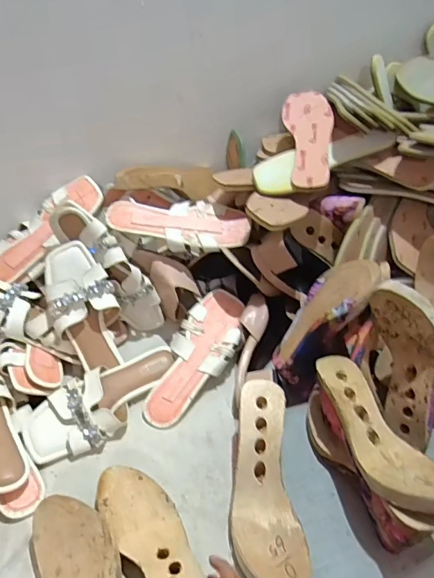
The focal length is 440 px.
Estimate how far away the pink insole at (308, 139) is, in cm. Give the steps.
Endpoints: (303, 92), (318, 188)
Physical size ≈ 16.6 cm
Size in pixels = √((318 − 303)² + (188 − 92)²) = 97 px
Distance = focal length × physical size / size in pixels = 440 × 16.6 / 97 = 75.3 cm
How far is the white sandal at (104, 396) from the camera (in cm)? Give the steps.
Endpoints: (30, 457), (166, 345)
Physical size ≈ 25.8 cm
Size in pixels = √((166 − 30)² + (457 − 345)²) = 176 px
Distance = focal length × physical size / size in pixels = 440 × 25.8 / 176 = 64.5 cm
